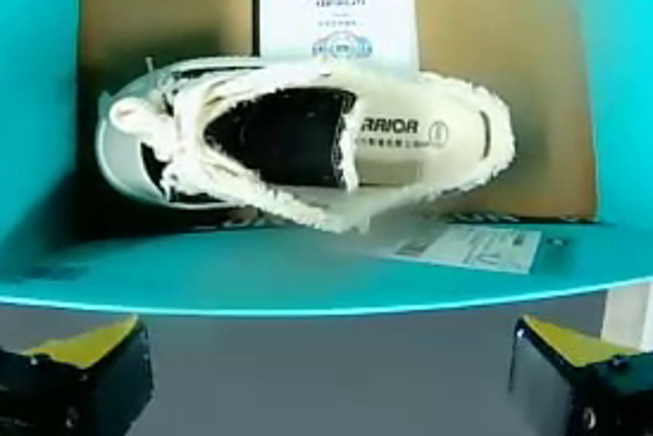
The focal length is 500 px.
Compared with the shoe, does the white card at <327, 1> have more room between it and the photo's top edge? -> no
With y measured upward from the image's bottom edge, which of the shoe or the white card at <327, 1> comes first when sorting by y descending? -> the white card
